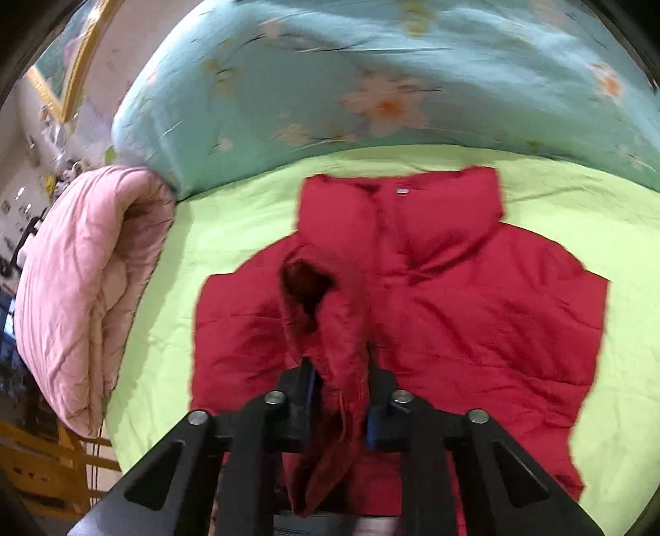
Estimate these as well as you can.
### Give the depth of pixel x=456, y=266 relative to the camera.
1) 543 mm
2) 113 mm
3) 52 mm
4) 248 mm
4) 248 mm

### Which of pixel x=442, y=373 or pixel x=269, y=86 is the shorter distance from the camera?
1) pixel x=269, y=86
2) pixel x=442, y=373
2) pixel x=442, y=373

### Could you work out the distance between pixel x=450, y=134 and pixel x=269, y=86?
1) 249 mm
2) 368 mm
1) 249 mm

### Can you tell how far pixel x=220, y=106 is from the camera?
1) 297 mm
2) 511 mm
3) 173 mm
1) 297 mm

